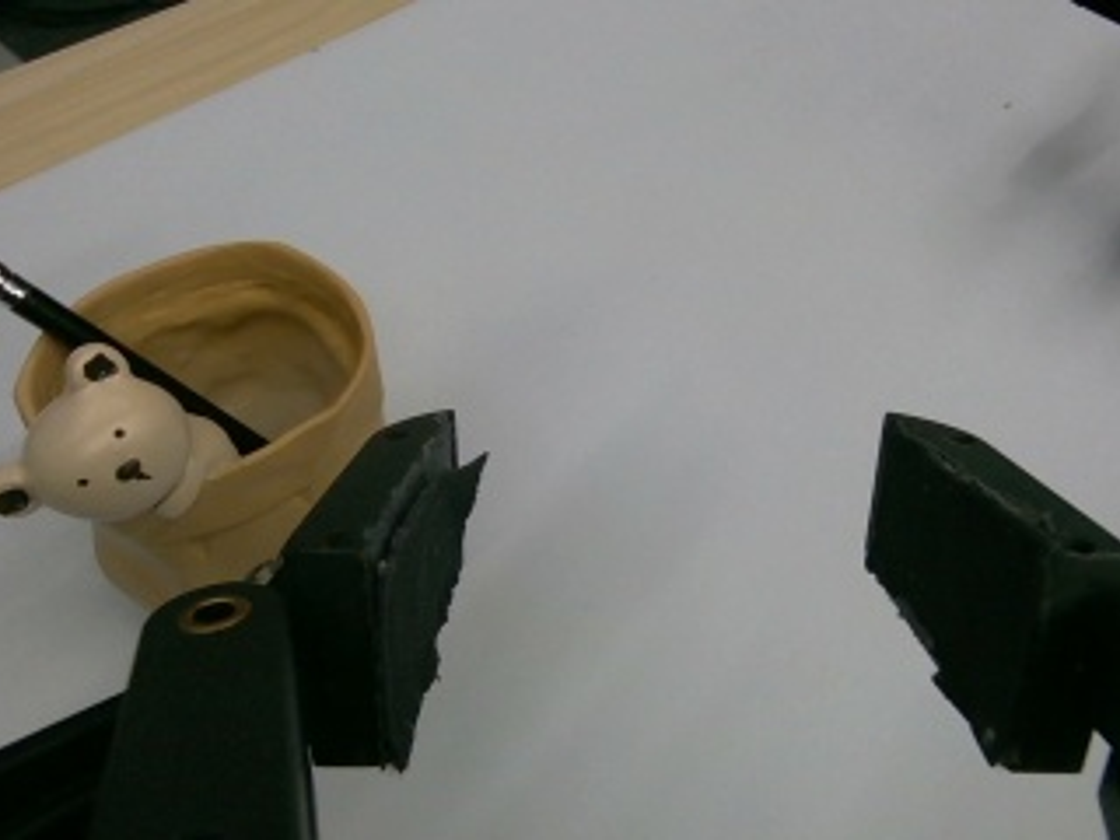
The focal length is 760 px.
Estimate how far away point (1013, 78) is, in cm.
42.9
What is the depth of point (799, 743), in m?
0.222
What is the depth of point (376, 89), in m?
0.349
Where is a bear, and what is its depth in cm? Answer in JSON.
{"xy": [120, 456], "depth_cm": 13.6}
